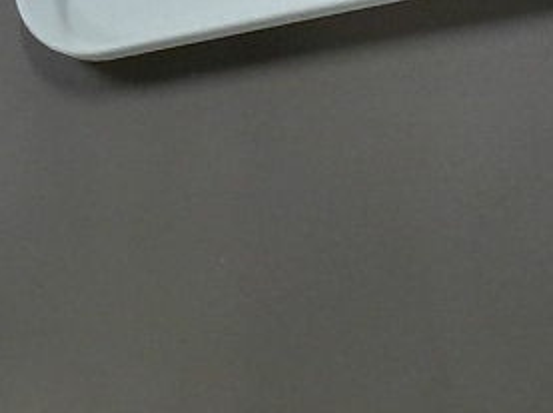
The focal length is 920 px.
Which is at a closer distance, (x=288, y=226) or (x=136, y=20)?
(x=288, y=226)

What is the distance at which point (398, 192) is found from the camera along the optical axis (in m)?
0.291

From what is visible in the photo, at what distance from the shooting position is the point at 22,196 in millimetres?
330

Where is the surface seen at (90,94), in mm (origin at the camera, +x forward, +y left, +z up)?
(331, 66, 40)

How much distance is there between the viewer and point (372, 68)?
303 millimetres

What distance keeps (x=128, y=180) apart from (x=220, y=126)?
0.122ft

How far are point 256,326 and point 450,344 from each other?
0.201 ft

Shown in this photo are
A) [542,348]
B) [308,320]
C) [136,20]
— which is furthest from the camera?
[136,20]

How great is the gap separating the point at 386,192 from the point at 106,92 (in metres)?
0.108

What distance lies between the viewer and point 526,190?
28.0cm

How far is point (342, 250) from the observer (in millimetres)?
292

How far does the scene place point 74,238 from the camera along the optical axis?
32.0 centimetres

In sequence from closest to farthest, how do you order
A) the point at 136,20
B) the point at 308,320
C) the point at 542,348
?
1. the point at 542,348
2. the point at 308,320
3. the point at 136,20

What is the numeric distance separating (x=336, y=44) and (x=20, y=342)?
0.148m

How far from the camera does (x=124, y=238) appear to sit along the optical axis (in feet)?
1.032

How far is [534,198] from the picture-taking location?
0.913 feet

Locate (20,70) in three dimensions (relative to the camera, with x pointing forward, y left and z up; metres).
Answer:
(0.342, 0.094, 0.050)

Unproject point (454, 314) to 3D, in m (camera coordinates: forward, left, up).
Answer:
(0.277, -0.054, -0.033)

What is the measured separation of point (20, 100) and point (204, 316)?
4.31 inches

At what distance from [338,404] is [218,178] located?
0.085 meters

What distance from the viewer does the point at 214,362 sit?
11.61 inches
